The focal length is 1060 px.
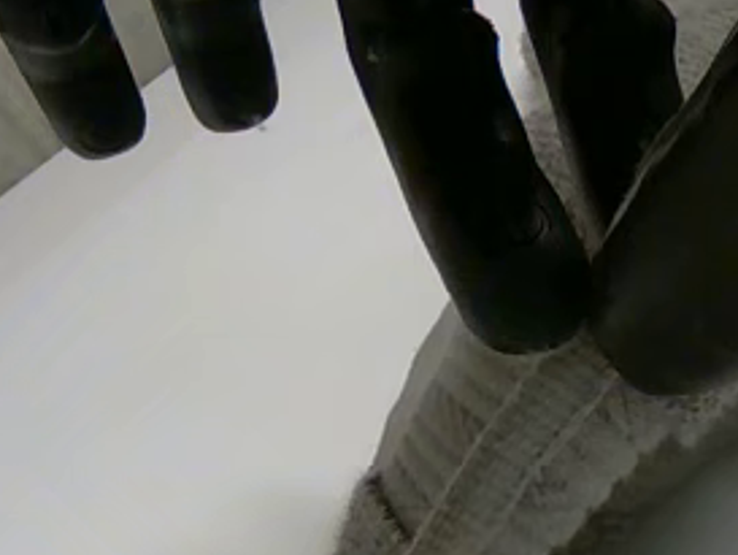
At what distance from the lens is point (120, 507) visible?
0.322 meters

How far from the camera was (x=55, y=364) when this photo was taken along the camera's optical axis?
17.15 inches

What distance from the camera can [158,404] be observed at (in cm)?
36.4

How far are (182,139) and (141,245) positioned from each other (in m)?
0.123

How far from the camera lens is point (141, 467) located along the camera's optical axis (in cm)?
33.5

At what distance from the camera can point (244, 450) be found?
1.034 ft

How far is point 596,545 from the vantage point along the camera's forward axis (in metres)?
0.225

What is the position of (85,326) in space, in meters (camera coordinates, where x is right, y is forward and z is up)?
(-0.112, 0.453, -0.021)

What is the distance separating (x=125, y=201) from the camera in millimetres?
567

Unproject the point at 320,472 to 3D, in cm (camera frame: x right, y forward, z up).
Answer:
(-1.3, 28.9, -5.3)

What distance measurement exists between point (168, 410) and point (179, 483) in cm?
4.3

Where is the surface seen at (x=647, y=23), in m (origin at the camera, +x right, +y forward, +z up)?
(0.037, 0.143, 0.034)

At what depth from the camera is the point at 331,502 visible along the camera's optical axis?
0.277 meters

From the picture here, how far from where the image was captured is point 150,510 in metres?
0.312
